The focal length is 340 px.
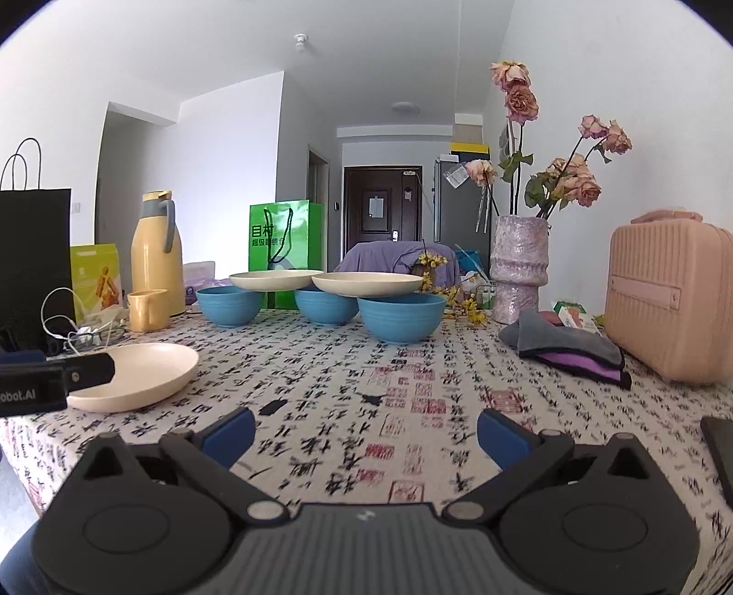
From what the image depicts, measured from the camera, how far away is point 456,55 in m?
2.130

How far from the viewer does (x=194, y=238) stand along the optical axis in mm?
3070

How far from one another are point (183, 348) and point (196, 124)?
11.875ft

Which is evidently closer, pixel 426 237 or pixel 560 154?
pixel 560 154

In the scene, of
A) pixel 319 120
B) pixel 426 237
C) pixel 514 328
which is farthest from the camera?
pixel 426 237

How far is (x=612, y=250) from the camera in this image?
20.59 inches

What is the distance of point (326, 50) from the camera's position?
2.186 meters

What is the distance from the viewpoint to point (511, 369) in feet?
1.402

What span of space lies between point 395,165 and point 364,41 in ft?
8.603

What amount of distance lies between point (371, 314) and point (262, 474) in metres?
0.335

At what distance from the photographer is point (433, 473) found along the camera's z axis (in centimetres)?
22.3

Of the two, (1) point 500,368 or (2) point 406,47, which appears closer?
(1) point 500,368

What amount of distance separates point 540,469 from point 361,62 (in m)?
3.412

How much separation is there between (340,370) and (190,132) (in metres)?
3.710

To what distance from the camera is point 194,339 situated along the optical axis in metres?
0.541

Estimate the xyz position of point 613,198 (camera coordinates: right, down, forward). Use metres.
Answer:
(0.715, -0.383, 0.744)

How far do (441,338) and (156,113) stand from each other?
377.5 centimetres

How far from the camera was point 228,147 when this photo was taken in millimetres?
2786

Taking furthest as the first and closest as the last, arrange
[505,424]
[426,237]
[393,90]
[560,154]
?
[426,237] → [393,90] → [560,154] → [505,424]

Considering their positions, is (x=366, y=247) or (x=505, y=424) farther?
(x=366, y=247)

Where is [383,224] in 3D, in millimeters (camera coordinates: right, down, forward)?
(230, -1584, 4899)

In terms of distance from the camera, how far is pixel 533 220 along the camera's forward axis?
2.043ft

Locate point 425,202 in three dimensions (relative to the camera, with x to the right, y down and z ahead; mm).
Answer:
(836, -1853, 4662)
